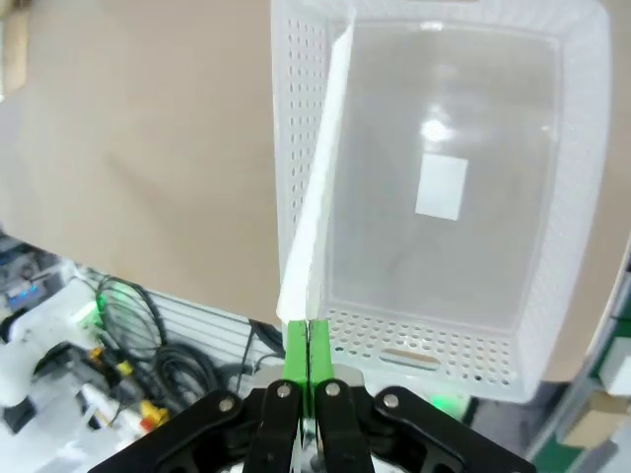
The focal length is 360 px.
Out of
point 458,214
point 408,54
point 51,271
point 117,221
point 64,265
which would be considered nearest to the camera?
point 408,54

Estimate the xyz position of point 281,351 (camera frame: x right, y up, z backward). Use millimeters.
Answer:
(-59, -183, -608)

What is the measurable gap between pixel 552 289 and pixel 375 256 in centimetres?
15.7

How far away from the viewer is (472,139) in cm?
25.0

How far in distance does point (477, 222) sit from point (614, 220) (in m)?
0.13

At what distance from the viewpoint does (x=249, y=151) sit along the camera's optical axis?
0.33 m

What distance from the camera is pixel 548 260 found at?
23.5 centimetres

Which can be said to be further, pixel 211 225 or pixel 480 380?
pixel 211 225

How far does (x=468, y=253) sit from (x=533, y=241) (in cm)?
5.8

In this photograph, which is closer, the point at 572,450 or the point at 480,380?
the point at 480,380

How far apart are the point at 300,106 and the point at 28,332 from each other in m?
0.82

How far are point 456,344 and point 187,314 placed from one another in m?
0.55

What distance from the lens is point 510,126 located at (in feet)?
0.77

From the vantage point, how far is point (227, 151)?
337 millimetres

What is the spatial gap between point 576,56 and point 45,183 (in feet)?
2.39

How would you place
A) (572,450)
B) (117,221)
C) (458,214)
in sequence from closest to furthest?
1. (458,214)
2. (117,221)
3. (572,450)

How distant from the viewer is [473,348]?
0.945 ft

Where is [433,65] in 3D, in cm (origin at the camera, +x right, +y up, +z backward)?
(9.0, 13.8, -23.9)

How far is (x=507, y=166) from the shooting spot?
24.7 cm

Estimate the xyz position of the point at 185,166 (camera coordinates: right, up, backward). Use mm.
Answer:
(-139, 87, -363)

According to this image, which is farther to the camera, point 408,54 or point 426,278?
point 426,278

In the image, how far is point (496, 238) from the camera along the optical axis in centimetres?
27.1

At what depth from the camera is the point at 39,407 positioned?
7.979ft
